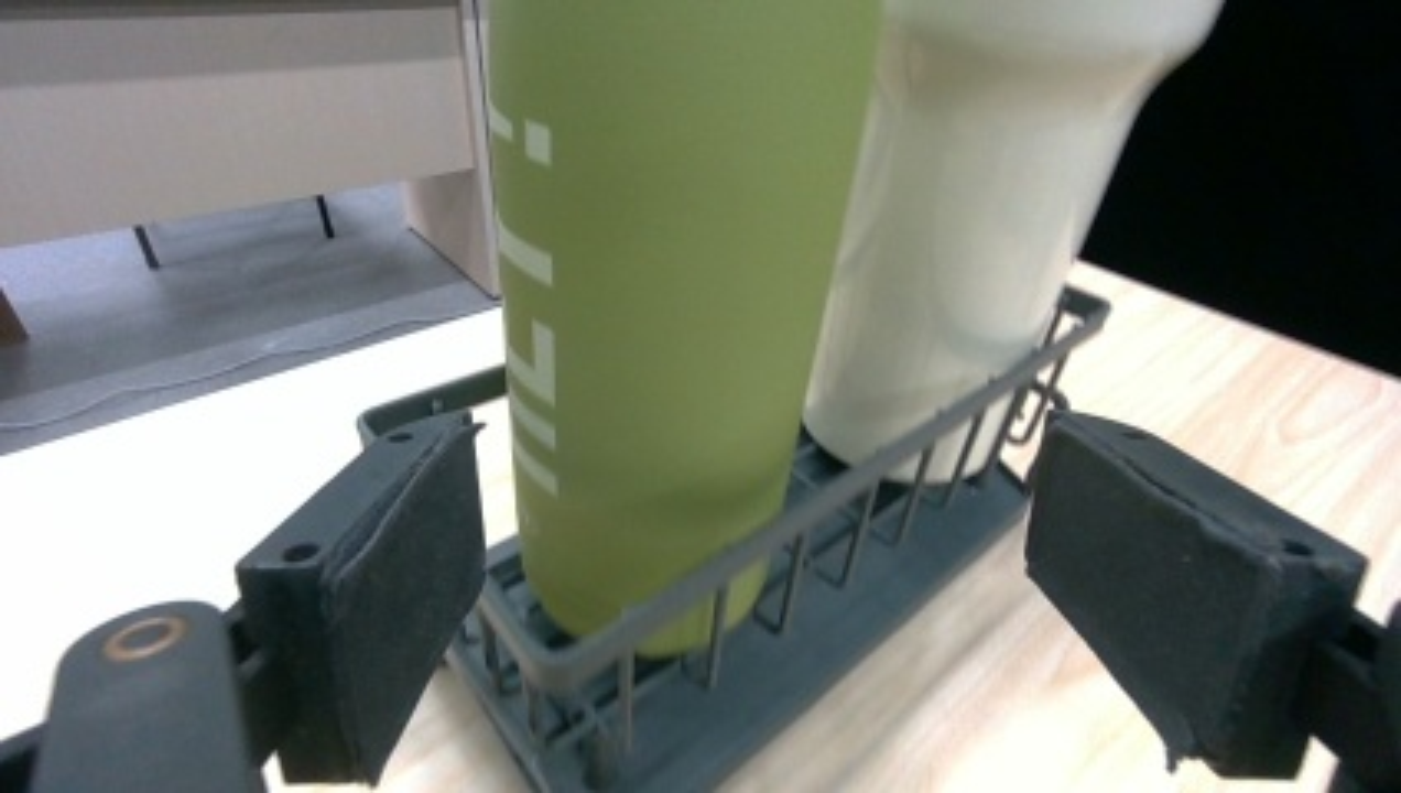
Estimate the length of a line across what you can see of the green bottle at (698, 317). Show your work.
Real size ≈ 6.2 cm
Opposite edges: (507, 317), (817, 317)
Size in the image = 817 − 507 = 310 px
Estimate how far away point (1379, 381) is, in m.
0.43
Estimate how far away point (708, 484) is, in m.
0.15
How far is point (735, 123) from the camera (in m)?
0.11
